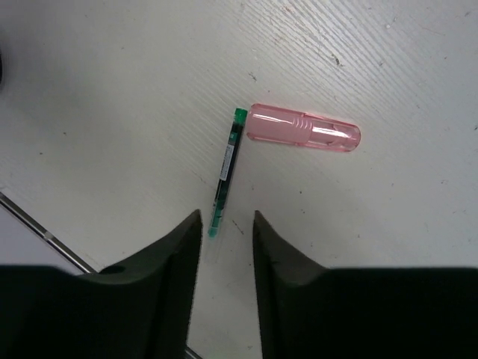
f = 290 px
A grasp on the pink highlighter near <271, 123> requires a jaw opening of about 2.4 cm.
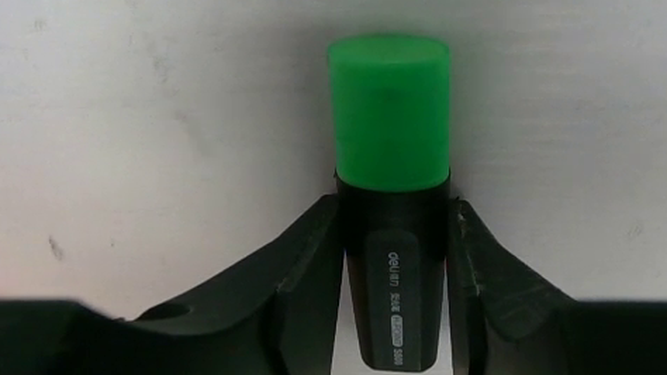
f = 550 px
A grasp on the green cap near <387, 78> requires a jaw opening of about 2.5 cm.
